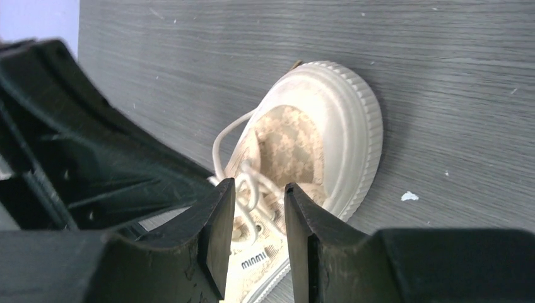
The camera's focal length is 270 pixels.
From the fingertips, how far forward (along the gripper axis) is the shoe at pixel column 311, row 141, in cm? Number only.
3.4
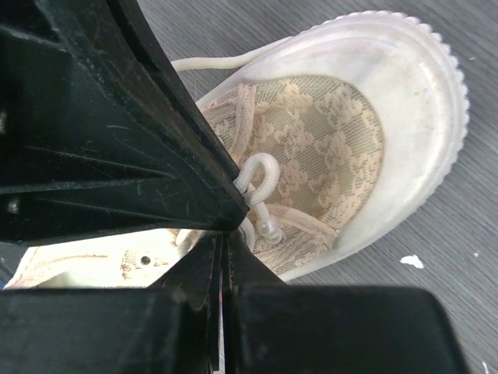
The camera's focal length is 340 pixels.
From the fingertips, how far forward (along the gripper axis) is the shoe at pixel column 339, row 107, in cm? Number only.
1.8
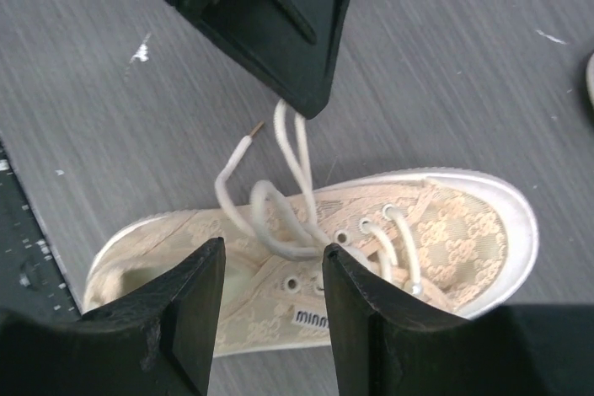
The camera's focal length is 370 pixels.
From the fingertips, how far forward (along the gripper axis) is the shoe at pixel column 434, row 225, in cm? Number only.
4.2
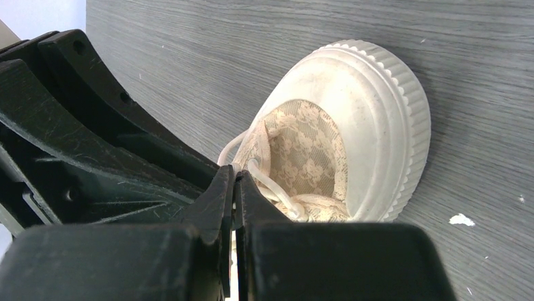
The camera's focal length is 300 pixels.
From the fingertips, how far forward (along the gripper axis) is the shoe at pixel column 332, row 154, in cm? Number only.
1.3
